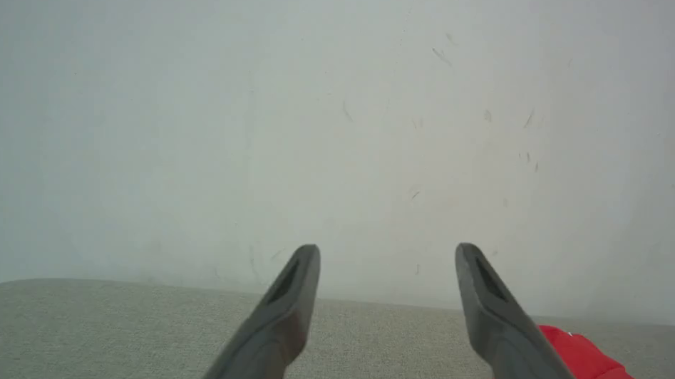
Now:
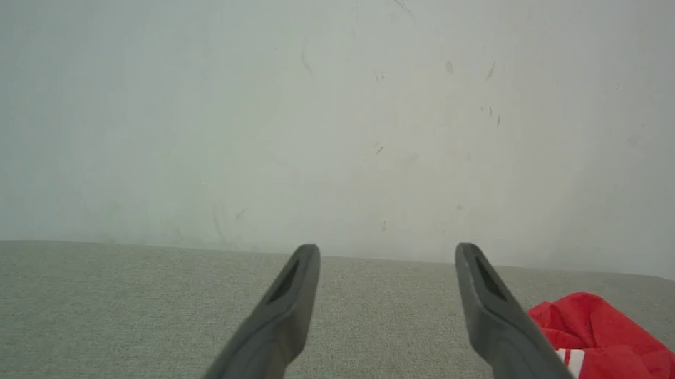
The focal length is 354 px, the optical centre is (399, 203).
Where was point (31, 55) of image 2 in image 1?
[89, 99]
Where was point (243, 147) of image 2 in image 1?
[281, 190]
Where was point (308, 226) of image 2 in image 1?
[339, 269]
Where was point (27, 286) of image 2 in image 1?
[70, 328]
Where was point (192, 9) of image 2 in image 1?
[241, 61]
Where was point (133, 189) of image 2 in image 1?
[174, 228]
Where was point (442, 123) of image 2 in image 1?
[477, 170]
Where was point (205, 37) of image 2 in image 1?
[252, 86]
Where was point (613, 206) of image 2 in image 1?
[654, 256]
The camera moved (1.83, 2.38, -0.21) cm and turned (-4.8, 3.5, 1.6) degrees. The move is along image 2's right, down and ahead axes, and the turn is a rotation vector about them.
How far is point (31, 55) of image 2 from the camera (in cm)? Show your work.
In image 1: (89, 99)
Lens distortion: too large to triangulate
Estimated depth ≈ 40.9 cm
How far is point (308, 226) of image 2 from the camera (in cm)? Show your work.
In image 1: (339, 269)
Lens distortion: small
With the camera's turn undone = (339, 269) rotated by (4.8, -3.5, -1.6) degrees = (319, 241)
Parallax in y = 241 - 226 = 15 px
Pixels from centre = 241 - 203 = 38 px
Depth = (focal length * move down - pixels from centre * move ahead) / parallax = (354 * 2.38 - 38 * (-0.21)) / 15 = (842.52 - (-7.98)) / 15 = 850.5 / 15 = 56.7 cm
